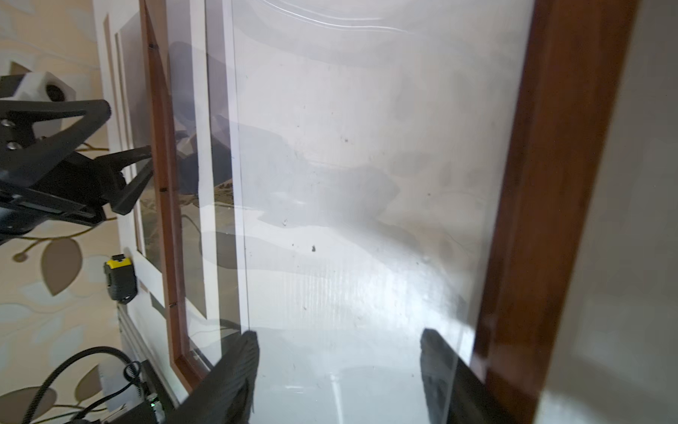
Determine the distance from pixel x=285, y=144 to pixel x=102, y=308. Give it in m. 0.716
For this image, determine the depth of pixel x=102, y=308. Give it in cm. 59.2
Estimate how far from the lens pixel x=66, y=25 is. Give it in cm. 45.3
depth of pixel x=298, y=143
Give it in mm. 150
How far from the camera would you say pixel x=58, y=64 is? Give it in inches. 18.0
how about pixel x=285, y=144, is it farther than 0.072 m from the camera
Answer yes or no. Yes
